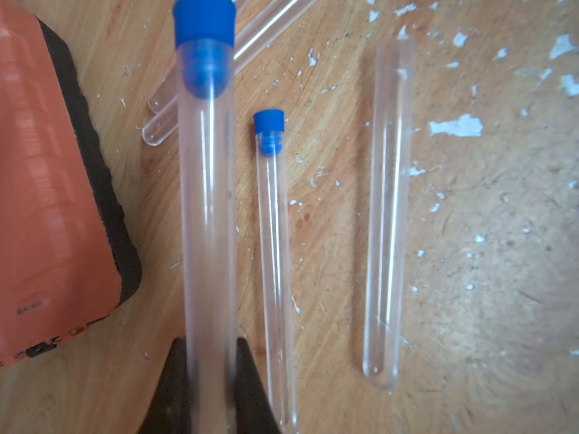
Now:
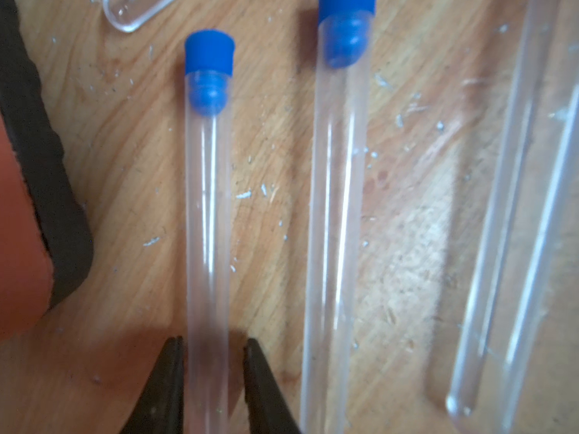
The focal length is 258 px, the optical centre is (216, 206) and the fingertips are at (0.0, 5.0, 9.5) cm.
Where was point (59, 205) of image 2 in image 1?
[123, 246]
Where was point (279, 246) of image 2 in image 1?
[249, 263]
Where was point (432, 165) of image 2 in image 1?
[336, 208]
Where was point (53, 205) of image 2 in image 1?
[119, 245]
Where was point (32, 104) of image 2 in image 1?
[106, 187]
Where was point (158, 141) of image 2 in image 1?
[175, 204]
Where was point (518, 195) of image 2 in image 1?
[386, 221]
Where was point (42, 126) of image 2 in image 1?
[113, 202]
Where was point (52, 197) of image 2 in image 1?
[119, 242]
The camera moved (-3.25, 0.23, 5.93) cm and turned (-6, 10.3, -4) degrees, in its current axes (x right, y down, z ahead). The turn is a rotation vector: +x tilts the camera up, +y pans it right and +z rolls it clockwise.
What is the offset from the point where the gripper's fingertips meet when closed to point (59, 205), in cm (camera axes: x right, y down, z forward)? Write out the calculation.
In image 1: (123, 246)
Lens distortion: small
Corrected for the turn = (123, 246) rotated by (6, -10.3, 4) degrees = (66, 212)
Shift in x = 66 - 59 = 7 px, too small to triangulate
Estimated depth ≈ 8.8 cm
Right of the camera = (x - centre x) · depth / focal length = (59 - 216) · 8.8 / 258 = -5.4 cm
Down from the camera = (y - centre y) · depth / focal length = (205 - 206) · 8.8 / 258 = 0.0 cm
Offset = (right, down, depth) - fingertips = (-5.4, 0.0, 8.8) - (0.0, 5.0, 9.5) = (-5.4, -5.0, -0.7) cm
Is that point where the fingertips would close? no
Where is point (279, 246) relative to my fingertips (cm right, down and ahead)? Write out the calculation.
In image 1: (249, 263)
Lens distortion: small
Corrected for the turn = (249, 263) rotated by (6, -10.3, 4) degrees = (199, 235)
Shift in x = 199 - 279 = -80 px
Pixels from centre = 199 - 216 = -17 px
Depth = (focal length · move right - pixels from centre · move ahead) / shift = (258 · (-3.25) - (-17) · 5.93) / (-80) = (-838.5 - (-100.81)) / (-80) = -737.69 / (-80) = 9.2 cm
Right of the camera = (x - centre x) · depth / focal length = (279 - 216) · 9.2 / 258 = 2.2 cm
Down from the camera = (y - centre y) · depth / focal length = (246 - 206) · 9.2 / 258 = 1.4 cm
Offset = (right, down, depth) - fingertips = (2.2, 1.4, 9.2) - (0.0, 5.0, 9.5) = (2.2, -3.6, -0.3) cm
Is that point where the fingertips would close? no
